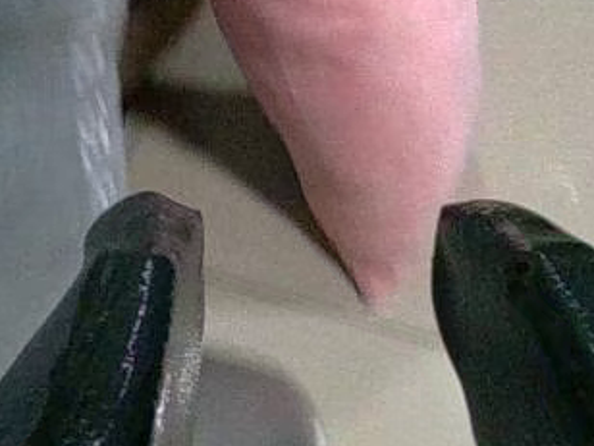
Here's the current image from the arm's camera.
camera range to the spot at column 533, row 304 = 3 inches
camera range to the spot at column 591, row 35 = 36 inches
camera range to the spot at column 378, row 31 = 20 inches
camera range to the spot at column 529, row 174 = 30 inches
camera range to the spot at column 367, row 294 = 25 inches
